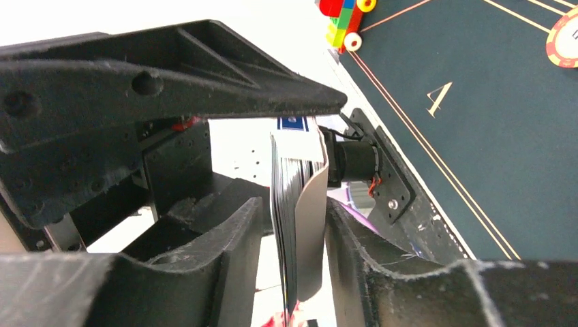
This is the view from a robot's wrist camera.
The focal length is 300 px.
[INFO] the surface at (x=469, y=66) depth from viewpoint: 299 mm
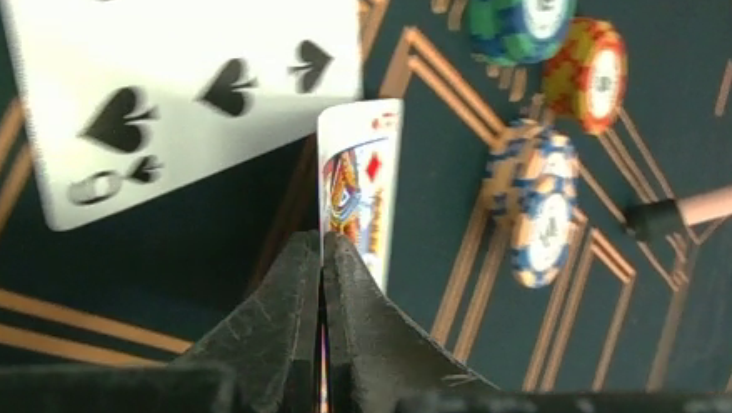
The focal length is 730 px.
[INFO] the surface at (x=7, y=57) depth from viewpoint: 116 mm
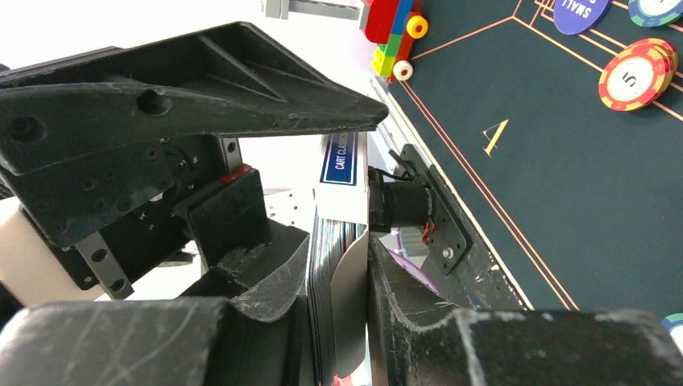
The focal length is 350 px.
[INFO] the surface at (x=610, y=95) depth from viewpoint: 237 mm
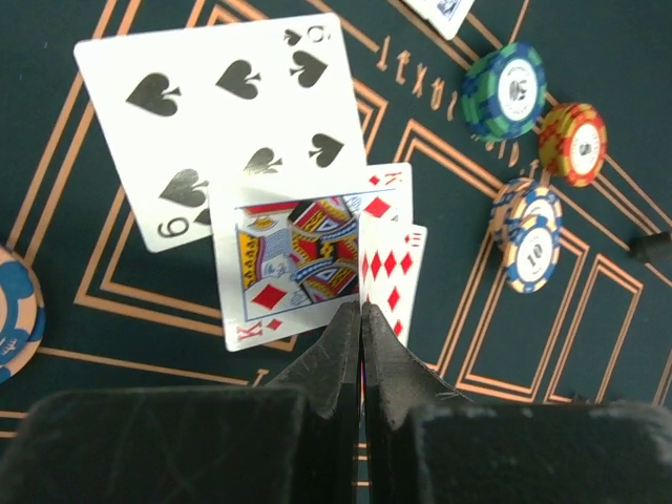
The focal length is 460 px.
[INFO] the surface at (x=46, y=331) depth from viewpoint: 139 mm
